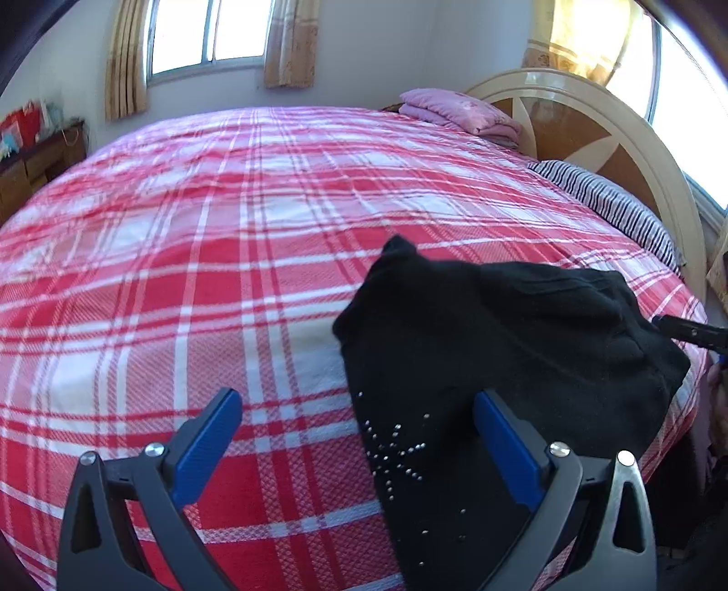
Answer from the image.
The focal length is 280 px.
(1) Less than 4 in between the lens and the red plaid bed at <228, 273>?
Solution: no
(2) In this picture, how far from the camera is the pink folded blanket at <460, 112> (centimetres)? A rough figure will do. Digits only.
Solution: 94
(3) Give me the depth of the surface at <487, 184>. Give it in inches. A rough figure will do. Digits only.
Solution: 17
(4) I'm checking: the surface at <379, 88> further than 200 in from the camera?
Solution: no
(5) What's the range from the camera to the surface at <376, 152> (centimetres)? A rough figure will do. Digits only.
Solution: 44
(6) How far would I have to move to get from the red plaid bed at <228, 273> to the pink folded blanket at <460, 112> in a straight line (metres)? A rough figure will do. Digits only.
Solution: 1.26
